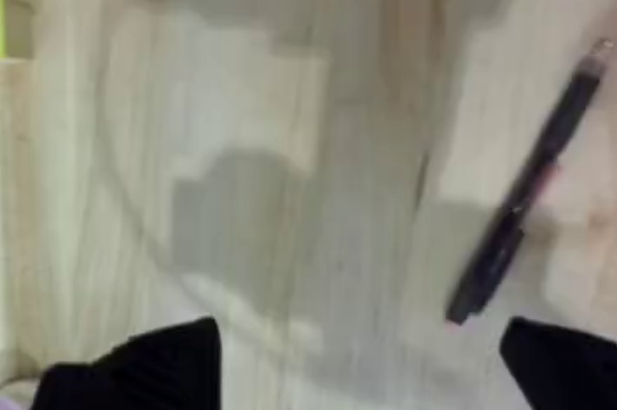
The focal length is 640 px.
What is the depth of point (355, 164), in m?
0.32
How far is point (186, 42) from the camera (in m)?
0.32
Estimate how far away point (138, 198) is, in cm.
34.9
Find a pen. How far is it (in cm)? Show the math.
Location: (499, 243)
Endpoints: (455, 324), (611, 41)
Size in pixels = sqrt((611 - 455)^2 + (324 - 41)^2) = 323 px
True size ≈ 14.5 cm
Distance = focal length * true size / size in pixels = 640 * 14.5 / 323 = 28.7 cm
